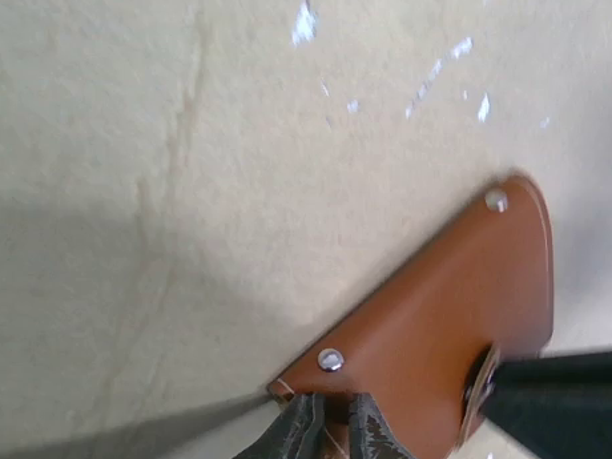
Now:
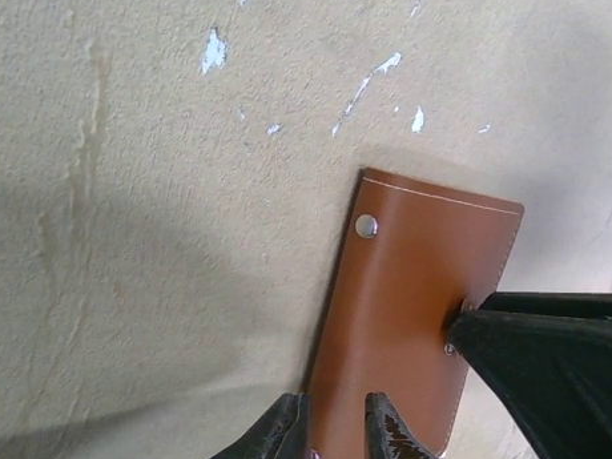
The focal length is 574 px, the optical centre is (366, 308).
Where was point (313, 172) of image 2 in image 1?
[386, 153]
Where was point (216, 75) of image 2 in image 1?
[304, 47]
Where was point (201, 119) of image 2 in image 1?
[289, 90]
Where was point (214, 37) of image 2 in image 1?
[305, 9]
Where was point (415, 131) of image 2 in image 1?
[481, 119]
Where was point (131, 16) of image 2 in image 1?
out of view
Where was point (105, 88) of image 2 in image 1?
[205, 53]
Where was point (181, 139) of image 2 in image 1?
[270, 109]
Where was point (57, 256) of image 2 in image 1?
[150, 218]
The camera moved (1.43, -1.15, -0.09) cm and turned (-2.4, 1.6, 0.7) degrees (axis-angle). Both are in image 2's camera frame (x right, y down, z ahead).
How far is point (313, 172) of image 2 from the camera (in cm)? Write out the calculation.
Same point in image 1: (386, 153)
Lens distortion: small
Corrected for the turn = (386, 153) rotated by (2.4, -1.6, -0.7) degrees = (368, 127)
Parallax in x = 368 − 313 = 55 px
Pixels from centre = 368 − 366 = 2 px
Depth = (focal length × move right − pixels from centre × move ahead) / parallax = (574 × 1.43 − 2 × (-0.09)) / 55 = (820.82 − (-0.18)) / 55 = 821 / 55 = 14.9 cm
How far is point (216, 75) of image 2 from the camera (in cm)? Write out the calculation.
Same point in image 1: (304, 47)
Lens distortion: small
Corrected for the turn = (304, 47) rotated by (2.4, -1.6, -0.7) degrees = (283, 17)
Parallax in x = 283 − 216 = 67 px
Pixels from centre = 283 − 366 = -83 px
Depth = (focal length × move right − pixels from centre × move ahead) / parallax = (574 × 1.43 − (-83) × (-0.09)) / 67 = (820.82 − 7.47) / 67 = 813.35 / 67 = 12.1 cm
